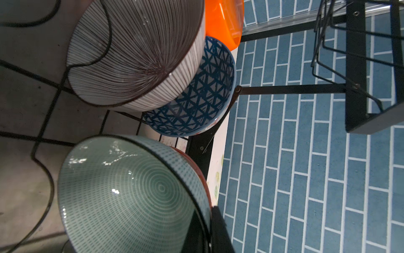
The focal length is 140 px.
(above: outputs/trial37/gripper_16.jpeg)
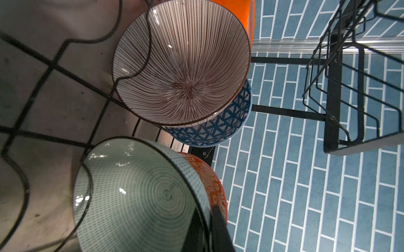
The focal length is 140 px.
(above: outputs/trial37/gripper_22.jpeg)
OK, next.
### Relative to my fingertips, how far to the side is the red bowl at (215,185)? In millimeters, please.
12 millimeters to the right

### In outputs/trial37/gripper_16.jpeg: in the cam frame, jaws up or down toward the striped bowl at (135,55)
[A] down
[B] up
B

